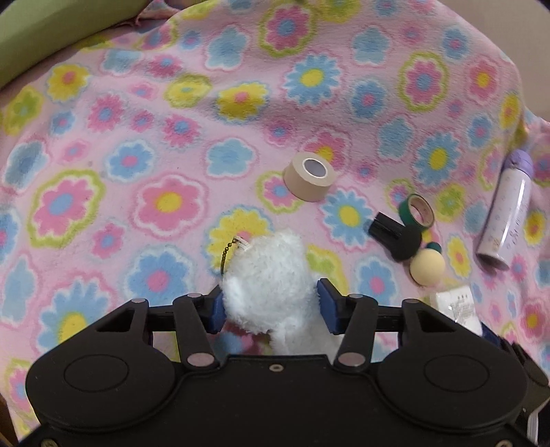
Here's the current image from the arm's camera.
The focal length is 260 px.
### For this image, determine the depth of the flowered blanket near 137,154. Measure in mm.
That's 209 mm.

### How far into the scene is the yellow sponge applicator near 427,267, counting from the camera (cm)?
I'd say 21.6 cm.

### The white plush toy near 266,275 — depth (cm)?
Roughly 12.3 cm from the viewpoint.

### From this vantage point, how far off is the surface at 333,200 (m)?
Somewhere near 0.266 m.

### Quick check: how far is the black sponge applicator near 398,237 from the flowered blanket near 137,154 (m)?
I'd say 0.262 m.

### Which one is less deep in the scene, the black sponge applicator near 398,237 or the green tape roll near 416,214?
That's the black sponge applicator.

